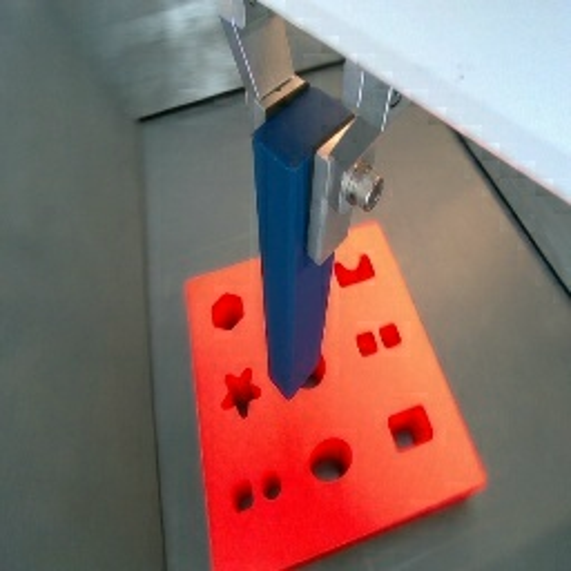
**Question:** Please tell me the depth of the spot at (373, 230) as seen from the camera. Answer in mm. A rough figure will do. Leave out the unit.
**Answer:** 407

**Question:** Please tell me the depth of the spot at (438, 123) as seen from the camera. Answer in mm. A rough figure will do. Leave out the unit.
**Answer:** 564

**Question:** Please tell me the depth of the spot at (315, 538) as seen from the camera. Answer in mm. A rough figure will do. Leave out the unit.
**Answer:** 275

